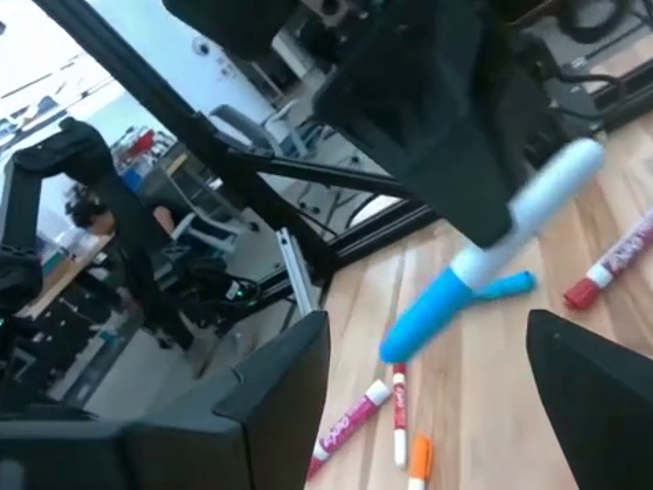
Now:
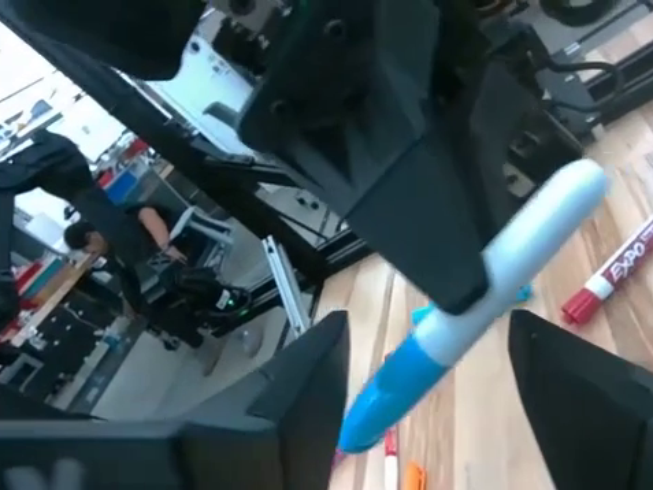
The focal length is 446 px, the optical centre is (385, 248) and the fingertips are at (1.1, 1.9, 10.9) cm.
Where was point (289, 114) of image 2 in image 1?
[356, 97]
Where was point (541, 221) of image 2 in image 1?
[552, 183]
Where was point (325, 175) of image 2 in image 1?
[383, 145]
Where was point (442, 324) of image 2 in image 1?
[474, 255]
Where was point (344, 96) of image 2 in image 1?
[401, 86]
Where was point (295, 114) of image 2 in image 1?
[360, 97]
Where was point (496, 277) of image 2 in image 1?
[518, 220]
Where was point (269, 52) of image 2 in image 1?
[345, 46]
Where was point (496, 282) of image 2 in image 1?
[518, 224]
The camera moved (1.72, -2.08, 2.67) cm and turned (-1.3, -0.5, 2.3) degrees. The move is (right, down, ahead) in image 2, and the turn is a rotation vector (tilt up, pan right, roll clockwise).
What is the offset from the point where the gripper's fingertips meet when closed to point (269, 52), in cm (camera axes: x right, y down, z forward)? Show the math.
In image 1: (345, 46)
Lens distortion: small
Without the rotation = (345, 46) rotated by (1.3, 0.5, -2.3) degrees = (340, 36)
Disparity in x = 340 - 269 = 71 px
Pixels from centre = 340 - 385 = -45 px
Depth = (focal length · move right - pixels from centre · move ahead) / disparity = (446 · 1.72 - (-45) · 2.67) / 71 = (767.12 - (-120.15)) / 71 = 887.27 / 71 = 12.5 cm
Right of the camera = (x - centre x) · depth / focal length = (269 - 385) · 12.5 / 446 = -3.3 cm
Down from the camera = (y - centre y) · depth / focal length = (52 - 248) · 12.5 / 446 = -5.5 cm
From the fingertips = (right, down, depth) - fingertips = (-3.3, -5.5, 12.5) - (1.1, 1.9, 10.9) = (-4.4, -7.4, 1.6) cm
Between the fingers? no
